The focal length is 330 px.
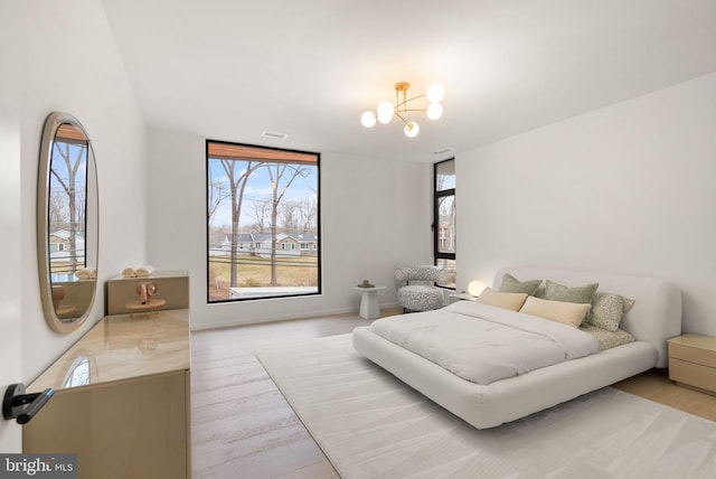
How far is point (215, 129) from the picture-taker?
4.38 m

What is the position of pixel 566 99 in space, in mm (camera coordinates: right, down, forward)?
(2149, -1446, 3393)

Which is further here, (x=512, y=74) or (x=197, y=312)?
(x=197, y=312)

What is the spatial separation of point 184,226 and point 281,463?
12.1ft

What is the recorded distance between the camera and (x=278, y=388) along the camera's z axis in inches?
112

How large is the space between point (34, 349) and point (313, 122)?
11.4 feet

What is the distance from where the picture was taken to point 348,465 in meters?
1.87

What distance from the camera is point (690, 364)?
2.71 m

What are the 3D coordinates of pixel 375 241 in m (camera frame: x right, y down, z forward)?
(0.32, 0.03, 6.03)

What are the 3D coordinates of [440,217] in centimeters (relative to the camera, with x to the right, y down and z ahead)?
(157, -42, 627)

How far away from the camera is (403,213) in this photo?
20.6 ft

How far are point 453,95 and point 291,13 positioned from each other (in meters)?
1.82

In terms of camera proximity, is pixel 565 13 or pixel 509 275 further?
pixel 509 275

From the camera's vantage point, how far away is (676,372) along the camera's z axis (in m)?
2.80

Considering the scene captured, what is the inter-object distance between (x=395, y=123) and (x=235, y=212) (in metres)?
2.73

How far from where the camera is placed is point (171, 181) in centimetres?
454

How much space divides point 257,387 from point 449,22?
3.18m

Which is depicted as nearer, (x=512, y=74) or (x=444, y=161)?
(x=512, y=74)

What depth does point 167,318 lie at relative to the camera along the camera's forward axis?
226cm

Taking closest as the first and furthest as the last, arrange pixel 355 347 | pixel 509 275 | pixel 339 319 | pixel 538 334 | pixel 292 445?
pixel 292 445
pixel 538 334
pixel 355 347
pixel 509 275
pixel 339 319

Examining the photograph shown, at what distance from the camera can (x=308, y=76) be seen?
2.93 m

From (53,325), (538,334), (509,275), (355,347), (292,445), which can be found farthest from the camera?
(509,275)

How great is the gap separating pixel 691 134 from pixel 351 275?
451 cm
